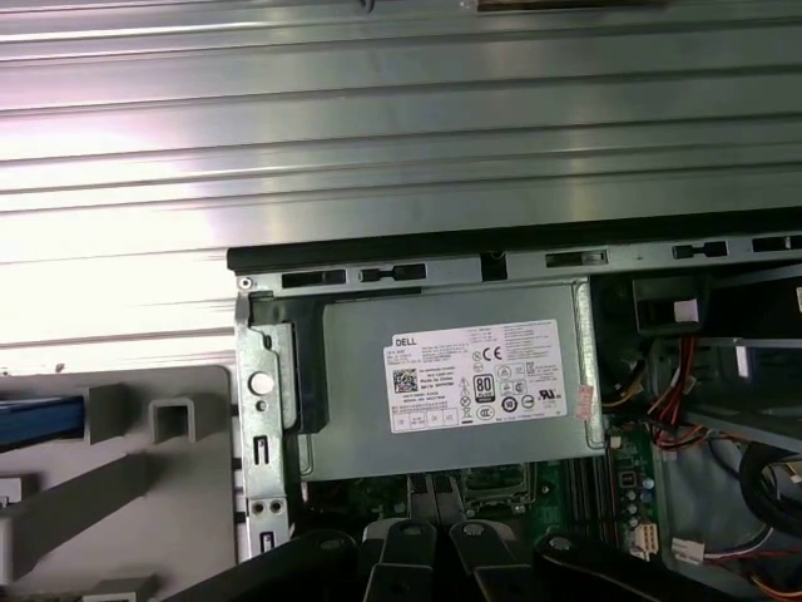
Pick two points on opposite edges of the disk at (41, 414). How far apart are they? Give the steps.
Physical size: about 2.6 cm
Edges: (40, 398), (43, 442)
Size in pixels = sqrt((43 - 40)^2 + (442 - 398)^2) = 44 px
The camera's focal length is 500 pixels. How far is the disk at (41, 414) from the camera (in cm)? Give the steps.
Depth = focal length * physical size / size in pixels = 500 * 2.6 / 44 = 29.5 cm
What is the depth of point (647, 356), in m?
0.313
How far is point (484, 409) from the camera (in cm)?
21.5
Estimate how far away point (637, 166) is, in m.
0.387
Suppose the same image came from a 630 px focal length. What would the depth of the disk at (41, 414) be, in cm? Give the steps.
Depth = focal length * physical size / size in pixels = 630 * 2.6 / 44 = 37.2 cm
